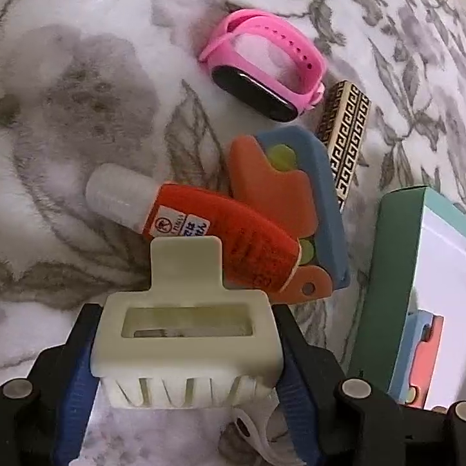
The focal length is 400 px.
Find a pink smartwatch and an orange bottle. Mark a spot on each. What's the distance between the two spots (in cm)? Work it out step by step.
Pink smartwatch: pixel (235, 73), depth ≈ 15.4 cm
Orange bottle: pixel (260, 254), depth ≈ 12.8 cm
Difference across the image ≈ 7.0 cm
Depth difference = 15.4 - 12.8 = 2.6 cm
Straight-line distance = sqrt(difference across the image^2 + depth difference^2) = sqrt(7.0^2 + 2.6^2) = 7.5 cm
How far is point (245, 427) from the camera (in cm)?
15.5
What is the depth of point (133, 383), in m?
0.10
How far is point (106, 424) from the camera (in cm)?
13.1
